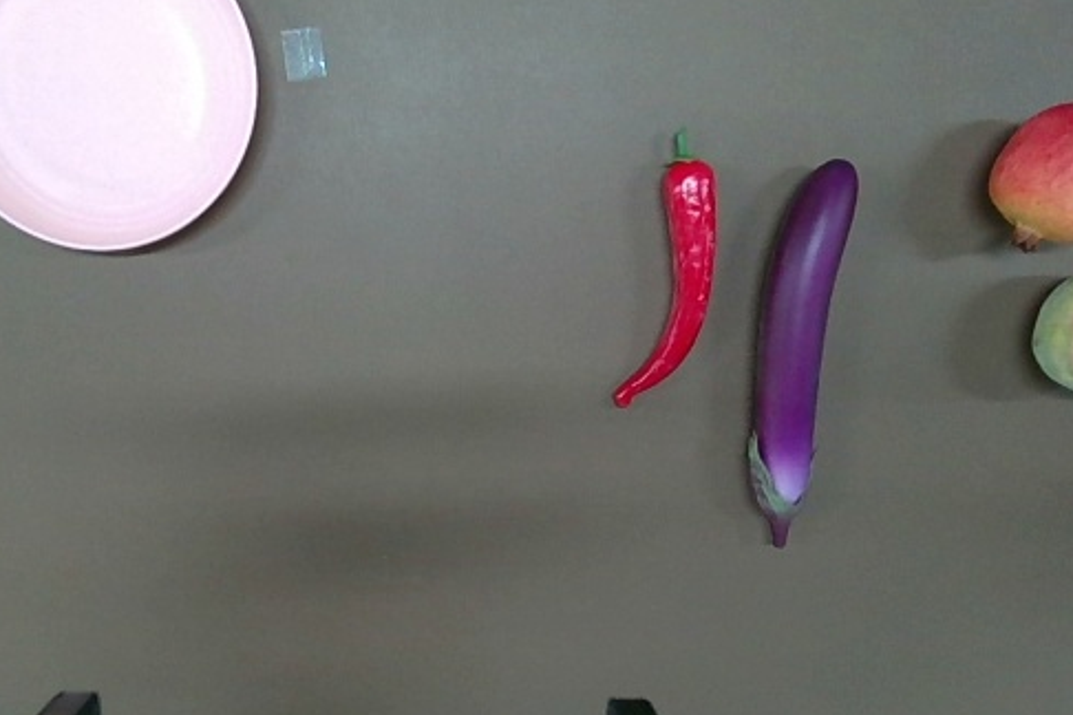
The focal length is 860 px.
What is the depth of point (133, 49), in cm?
51.7
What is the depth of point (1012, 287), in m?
0.556
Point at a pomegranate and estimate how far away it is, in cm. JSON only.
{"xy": [1058, 171], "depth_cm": 48.8}
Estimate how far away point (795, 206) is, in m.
0.525
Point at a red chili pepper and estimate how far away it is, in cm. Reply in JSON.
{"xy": [683, 274], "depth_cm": 53.8}
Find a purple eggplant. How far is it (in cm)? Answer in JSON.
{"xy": [800, 325], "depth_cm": 52.5}
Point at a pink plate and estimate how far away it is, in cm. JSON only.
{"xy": [93, 71], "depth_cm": 51.9}
